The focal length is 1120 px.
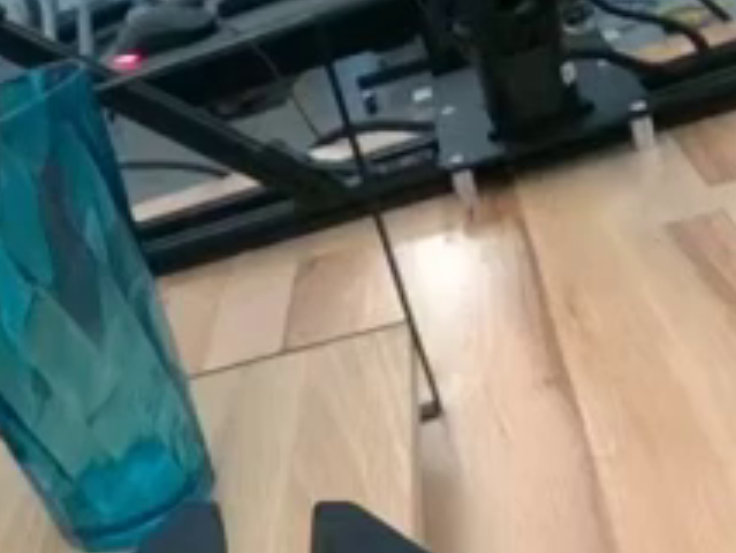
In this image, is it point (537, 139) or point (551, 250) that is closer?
point (551, 250)

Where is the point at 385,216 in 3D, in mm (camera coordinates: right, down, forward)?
(8, -37, 721)

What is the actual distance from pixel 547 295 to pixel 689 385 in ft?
0.378

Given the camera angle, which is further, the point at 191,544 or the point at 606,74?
the point at 606,74

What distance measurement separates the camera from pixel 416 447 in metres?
0.411

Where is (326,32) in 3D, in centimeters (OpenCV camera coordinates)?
(-4.5, -23.5, 111.2)

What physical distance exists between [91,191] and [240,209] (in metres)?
0.432

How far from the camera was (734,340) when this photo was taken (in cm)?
48.2

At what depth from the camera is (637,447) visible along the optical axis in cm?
43.3

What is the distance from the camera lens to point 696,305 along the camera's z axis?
20.23 inches

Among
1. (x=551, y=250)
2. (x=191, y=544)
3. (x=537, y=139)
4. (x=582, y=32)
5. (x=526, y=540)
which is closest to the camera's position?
(x=191, y=544)

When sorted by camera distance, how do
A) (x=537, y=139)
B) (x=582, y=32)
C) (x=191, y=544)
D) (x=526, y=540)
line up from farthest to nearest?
(x=582, y=32)
(x=537, y=139)
(x=526, y=540)
(x=191, y=544)

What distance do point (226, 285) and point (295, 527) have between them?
334 millimetres

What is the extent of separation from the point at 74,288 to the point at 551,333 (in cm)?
24.7

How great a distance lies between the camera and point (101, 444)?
377 mm

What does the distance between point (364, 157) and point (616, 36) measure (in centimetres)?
21.8

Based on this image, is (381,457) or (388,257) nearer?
(381,457)

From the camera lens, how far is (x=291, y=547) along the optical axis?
377mm

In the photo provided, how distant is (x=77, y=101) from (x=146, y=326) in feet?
0.265

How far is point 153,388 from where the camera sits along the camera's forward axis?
1.268ft

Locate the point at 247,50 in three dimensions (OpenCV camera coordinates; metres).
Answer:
(-0.122, -0.221, 1.110)

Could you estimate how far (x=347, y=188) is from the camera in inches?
29.24

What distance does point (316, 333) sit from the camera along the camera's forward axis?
1.983 ft
